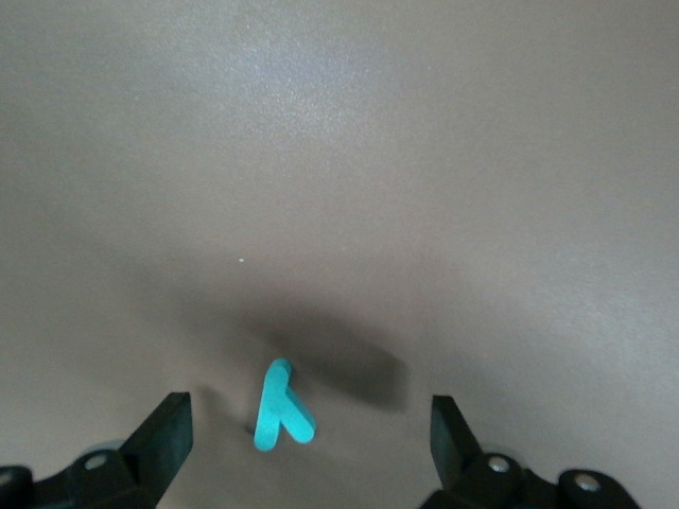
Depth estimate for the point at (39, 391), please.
It's about 16.1 centimeters away.
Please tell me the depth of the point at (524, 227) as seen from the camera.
Around 15.5 centimeters.
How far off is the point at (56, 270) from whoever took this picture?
Estimated at 15.5 centimeters.
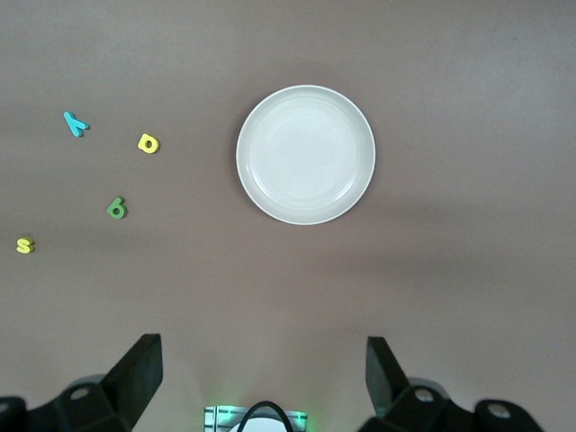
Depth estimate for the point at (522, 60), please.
It's about 48.4 centimeters away.
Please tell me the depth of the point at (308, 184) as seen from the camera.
Around 52.9 centimeters.
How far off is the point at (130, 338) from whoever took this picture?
Estimated at 61.4 centimeters.
